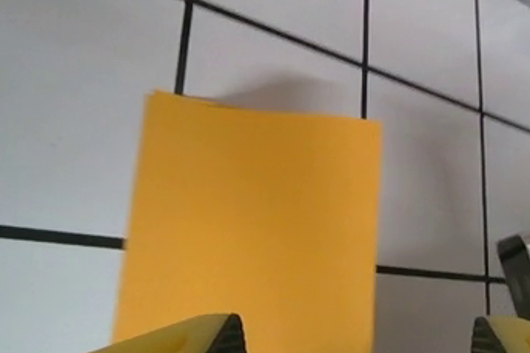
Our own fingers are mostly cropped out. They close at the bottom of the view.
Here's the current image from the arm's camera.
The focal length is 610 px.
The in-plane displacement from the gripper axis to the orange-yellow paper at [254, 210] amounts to 38 millimetres left and 62 millimetres down.
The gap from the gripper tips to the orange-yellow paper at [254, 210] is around 144 millimetres.
